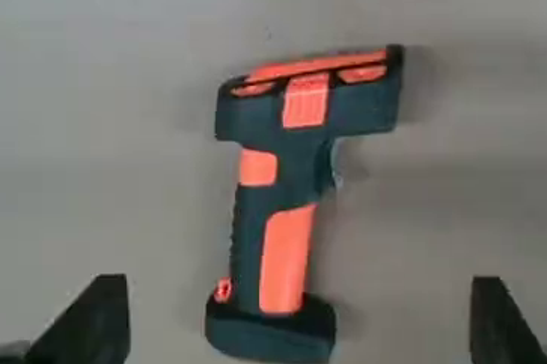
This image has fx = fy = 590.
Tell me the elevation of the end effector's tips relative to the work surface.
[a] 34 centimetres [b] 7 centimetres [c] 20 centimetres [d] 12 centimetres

c

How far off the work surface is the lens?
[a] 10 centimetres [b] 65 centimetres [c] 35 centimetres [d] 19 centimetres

c

